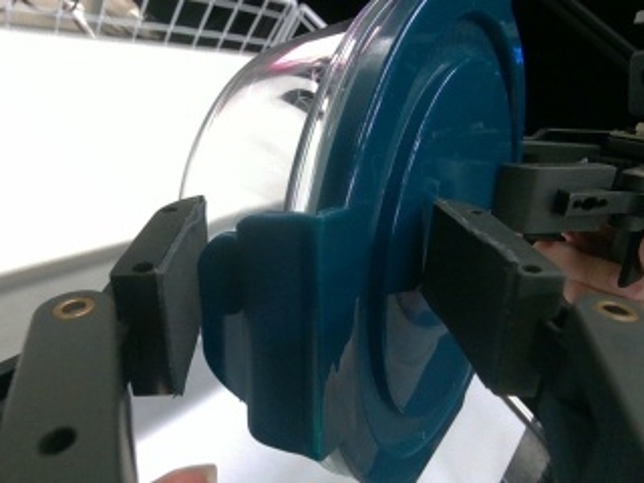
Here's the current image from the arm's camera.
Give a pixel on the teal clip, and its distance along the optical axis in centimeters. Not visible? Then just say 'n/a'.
[286, 333], 8.8cm

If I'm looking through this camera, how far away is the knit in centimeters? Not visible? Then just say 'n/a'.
n/a

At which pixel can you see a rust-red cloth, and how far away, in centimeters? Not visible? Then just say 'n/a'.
n/a

